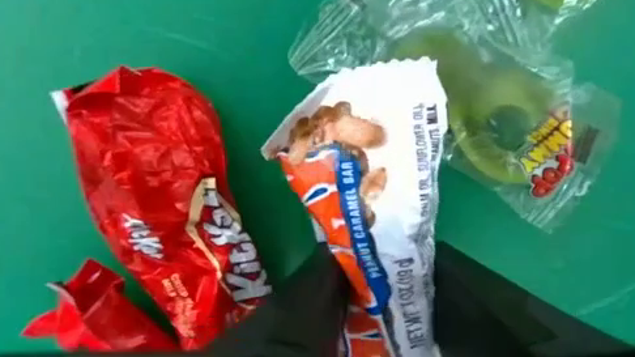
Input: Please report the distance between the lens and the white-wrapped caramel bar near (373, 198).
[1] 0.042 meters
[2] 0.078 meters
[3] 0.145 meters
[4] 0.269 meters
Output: 2
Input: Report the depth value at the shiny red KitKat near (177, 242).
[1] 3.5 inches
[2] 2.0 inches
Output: 1
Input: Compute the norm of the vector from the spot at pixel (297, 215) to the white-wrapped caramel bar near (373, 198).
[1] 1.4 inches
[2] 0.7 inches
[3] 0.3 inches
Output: 1
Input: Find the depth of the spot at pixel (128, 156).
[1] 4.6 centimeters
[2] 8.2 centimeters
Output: 2
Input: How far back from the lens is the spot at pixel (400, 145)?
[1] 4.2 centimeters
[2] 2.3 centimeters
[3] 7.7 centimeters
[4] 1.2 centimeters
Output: 3
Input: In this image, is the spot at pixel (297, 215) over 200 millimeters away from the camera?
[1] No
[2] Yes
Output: 1
